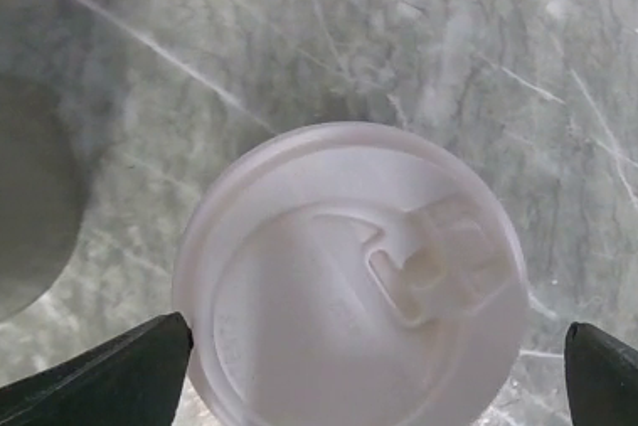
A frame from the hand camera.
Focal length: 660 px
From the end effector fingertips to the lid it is 1.6 centimeters.
